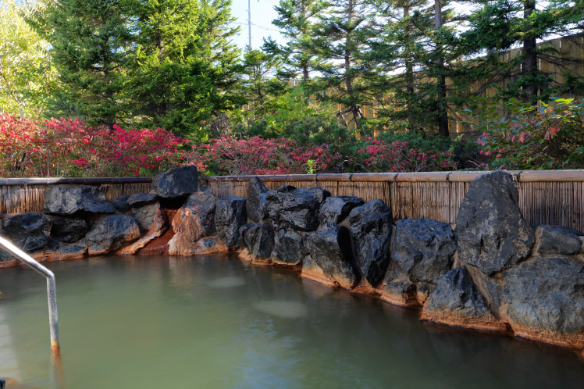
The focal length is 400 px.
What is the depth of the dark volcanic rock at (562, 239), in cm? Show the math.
Endpoints: (535, 235), (583, 236)
True size ~ 40.5 cm
Size in pixels = sqrt((583 - 535)**2 + (236 - 235)**2) = 48 px
Distance = focal length * true size / size in pixels = 400 * 40.5 / 48 = 337.5 cm
